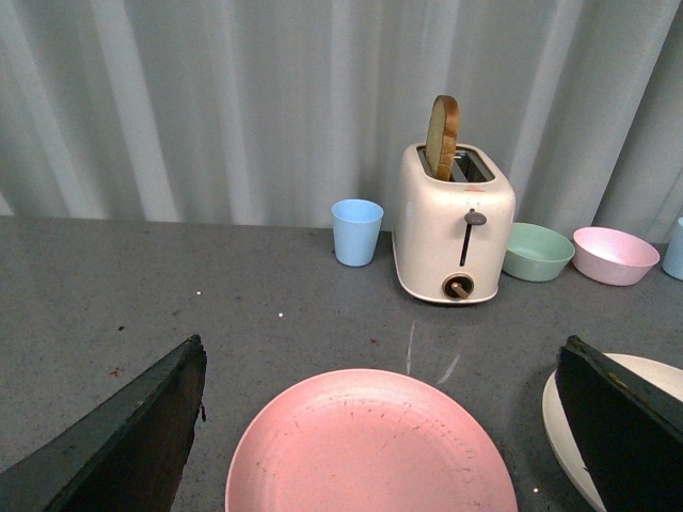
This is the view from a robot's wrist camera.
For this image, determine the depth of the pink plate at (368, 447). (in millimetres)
around 391 millimetres
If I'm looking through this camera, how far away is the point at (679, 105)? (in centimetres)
around 61.2 centimetres
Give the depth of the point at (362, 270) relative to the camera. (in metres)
around 0.649 metres
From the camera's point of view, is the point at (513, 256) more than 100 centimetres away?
no
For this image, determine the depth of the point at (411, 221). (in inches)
around 21.3 inches
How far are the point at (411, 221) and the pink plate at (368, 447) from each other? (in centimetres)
around 27.6 centimetres
